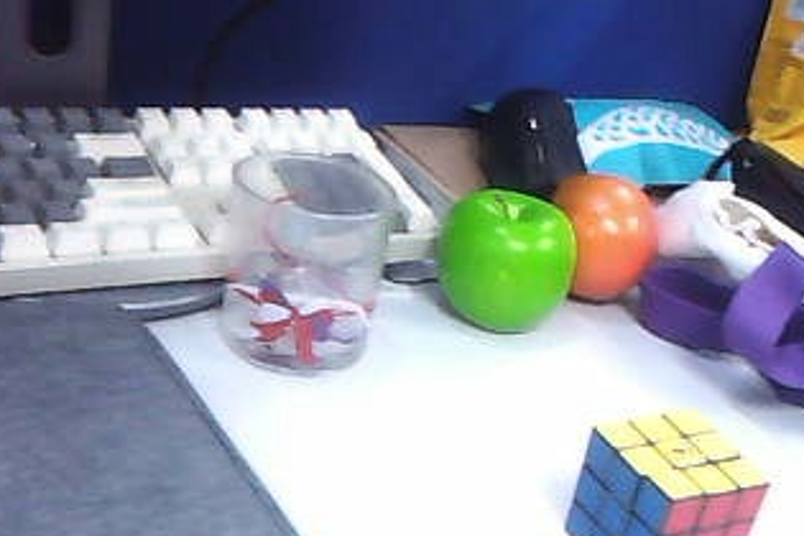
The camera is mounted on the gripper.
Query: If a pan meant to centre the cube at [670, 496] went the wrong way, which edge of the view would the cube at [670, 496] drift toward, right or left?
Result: right
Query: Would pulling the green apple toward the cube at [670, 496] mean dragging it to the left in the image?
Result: no
